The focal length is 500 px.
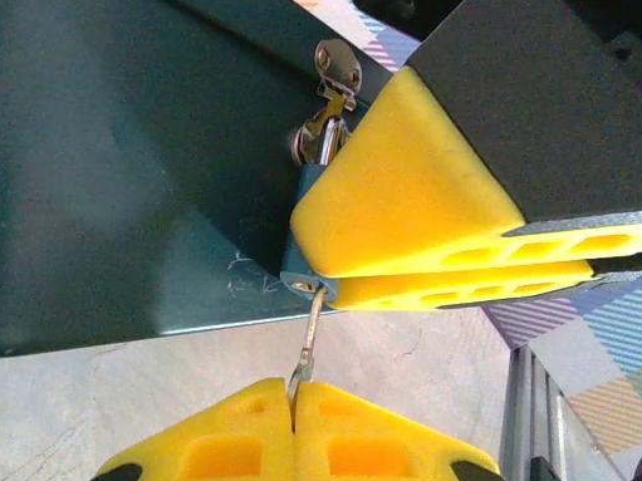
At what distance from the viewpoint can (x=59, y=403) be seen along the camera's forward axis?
0.553 ft

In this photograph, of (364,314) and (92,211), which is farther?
(364,314)

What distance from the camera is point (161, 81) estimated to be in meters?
0.08

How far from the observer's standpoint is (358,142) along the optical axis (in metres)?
0.09

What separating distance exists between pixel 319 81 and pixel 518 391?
0.53 meters

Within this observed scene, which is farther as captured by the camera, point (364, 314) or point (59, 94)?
point (364, 314)

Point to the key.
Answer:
[303, 354]

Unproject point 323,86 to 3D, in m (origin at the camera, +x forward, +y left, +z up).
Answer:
(0.112, -0.001, 0.035)

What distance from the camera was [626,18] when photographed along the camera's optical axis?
0.10 meters

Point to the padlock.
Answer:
(300, 186)

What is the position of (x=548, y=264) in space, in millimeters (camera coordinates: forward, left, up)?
(111, -50, -5)

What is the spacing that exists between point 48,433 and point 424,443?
14.4 centimetres

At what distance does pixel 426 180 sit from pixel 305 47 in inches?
1.71

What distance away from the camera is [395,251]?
89mm

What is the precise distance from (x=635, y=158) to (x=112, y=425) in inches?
7.10

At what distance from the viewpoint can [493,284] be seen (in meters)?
0.11

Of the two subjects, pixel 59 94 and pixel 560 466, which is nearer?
pixel 59 94

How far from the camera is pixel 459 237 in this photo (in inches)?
3.25

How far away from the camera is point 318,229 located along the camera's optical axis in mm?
95
